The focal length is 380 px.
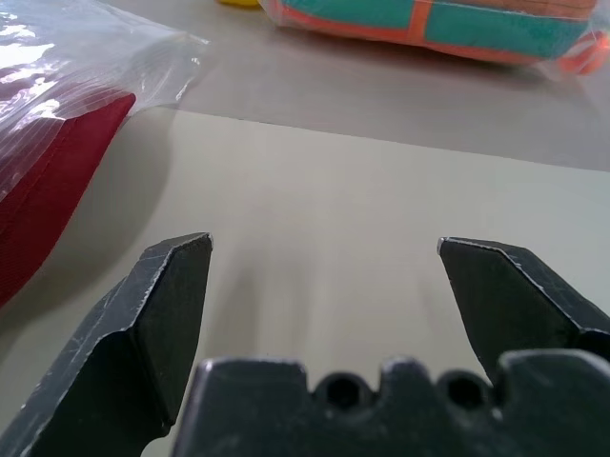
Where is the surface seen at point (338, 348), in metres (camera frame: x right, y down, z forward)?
(0.011, 0.035, 0.109)

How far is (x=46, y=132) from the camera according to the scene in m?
0.125

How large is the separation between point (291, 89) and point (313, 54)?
0.044m

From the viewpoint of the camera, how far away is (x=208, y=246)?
113 mm

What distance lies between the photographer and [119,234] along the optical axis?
12.2 centimetres

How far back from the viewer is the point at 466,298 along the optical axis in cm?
9.1

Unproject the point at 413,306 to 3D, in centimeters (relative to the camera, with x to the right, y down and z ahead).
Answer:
(3.5, 2.4, 11.7)

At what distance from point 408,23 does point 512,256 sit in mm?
175

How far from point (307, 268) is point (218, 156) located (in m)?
0.063

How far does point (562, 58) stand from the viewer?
225mm

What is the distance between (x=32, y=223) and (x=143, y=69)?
10.2cm

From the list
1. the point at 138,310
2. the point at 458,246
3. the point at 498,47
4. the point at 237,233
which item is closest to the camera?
the point at 138,310

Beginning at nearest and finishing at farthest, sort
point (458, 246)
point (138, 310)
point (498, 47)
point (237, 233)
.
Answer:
point (138, 310) → point (458, 246) → point (237, 233) → point (498, 47)

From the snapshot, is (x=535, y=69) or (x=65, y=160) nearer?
(x=65, y=160)

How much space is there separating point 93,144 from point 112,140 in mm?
10

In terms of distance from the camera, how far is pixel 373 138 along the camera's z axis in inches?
6.98

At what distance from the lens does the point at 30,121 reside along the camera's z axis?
0.126 meters

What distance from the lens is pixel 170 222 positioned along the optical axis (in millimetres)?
129

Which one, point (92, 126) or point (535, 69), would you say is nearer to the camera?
point (92, 126)

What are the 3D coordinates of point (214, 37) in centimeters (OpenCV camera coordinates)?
(-5.0, -11.2, 22.0)

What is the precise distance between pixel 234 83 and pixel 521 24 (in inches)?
6.27

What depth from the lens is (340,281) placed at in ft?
0.404
